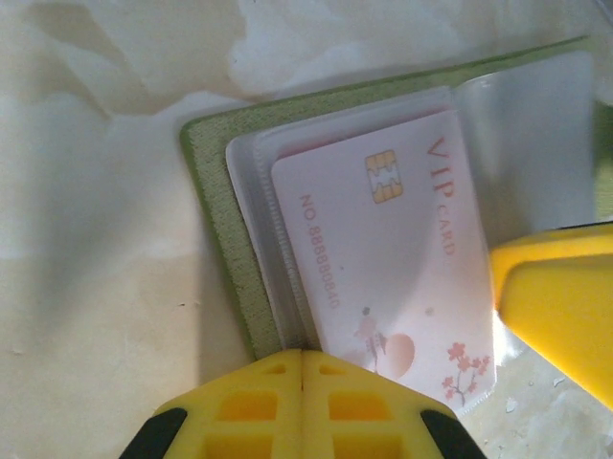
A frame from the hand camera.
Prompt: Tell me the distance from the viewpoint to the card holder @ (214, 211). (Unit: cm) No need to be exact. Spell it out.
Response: Eight centimetres.

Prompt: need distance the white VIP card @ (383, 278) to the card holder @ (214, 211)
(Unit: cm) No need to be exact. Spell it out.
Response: Four centimetres.

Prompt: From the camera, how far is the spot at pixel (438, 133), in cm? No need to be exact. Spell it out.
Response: Ten centimetres.

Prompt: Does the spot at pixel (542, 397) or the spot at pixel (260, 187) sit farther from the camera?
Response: The spot at pixel (542, 397).

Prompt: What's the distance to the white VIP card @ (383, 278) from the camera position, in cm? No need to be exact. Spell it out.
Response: Nine centimetres.

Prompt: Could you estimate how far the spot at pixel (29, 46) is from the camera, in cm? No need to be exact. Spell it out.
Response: Six centimetres.

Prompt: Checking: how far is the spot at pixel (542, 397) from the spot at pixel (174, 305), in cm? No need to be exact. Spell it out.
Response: Seventeen centimetres.

